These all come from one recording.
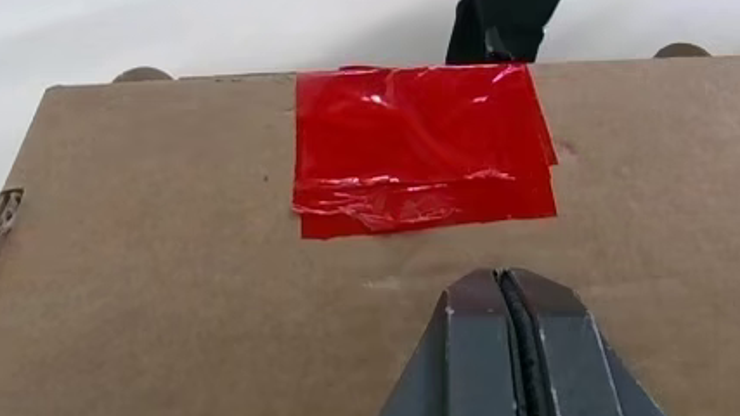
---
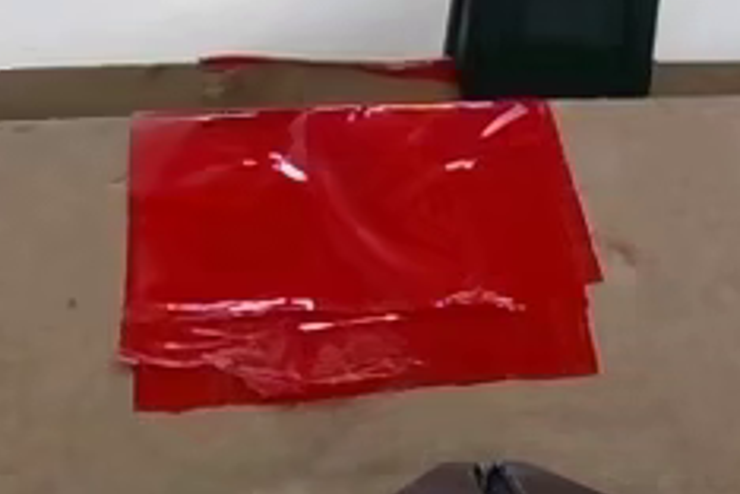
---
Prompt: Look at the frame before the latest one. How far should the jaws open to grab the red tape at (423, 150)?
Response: roughly 1.8 inches

